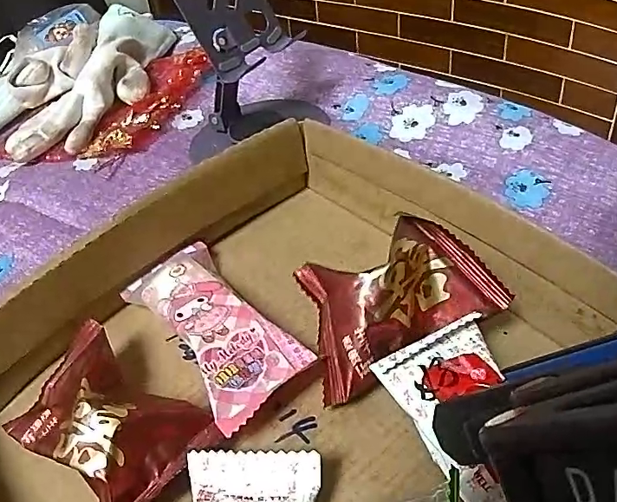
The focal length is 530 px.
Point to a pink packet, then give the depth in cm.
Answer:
[217,339], 17.3 cm

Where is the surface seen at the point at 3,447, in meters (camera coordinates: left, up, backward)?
(0.125, -0.068, -0.178)

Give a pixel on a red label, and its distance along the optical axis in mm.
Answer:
[438, 378], 158 mm

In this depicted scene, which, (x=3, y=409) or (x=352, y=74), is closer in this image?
(x=3, y=409)

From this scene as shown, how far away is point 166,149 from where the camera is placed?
1.046ft

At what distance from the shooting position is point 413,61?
93.4 cm

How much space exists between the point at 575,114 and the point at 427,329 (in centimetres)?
78.5

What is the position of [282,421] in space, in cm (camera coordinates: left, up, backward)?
(0.9, -5.5, -16.7)

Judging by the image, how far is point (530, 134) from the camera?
10.11 inches

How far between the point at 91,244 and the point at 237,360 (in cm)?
8.3

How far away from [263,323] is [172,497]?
6.5 cm

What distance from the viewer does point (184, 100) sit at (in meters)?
0.346

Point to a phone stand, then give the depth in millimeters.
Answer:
(230, 31), 265 millimeters

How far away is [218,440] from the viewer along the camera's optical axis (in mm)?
155

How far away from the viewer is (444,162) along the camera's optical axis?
27.2cm

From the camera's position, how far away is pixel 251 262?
229 mm

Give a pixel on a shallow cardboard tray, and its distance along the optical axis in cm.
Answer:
(265,170), 24.5 cm

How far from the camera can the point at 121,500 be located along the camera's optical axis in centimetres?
13.7

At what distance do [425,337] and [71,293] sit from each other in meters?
0.139

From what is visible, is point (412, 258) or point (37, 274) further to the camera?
point (37, 274)

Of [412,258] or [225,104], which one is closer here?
[412,258]
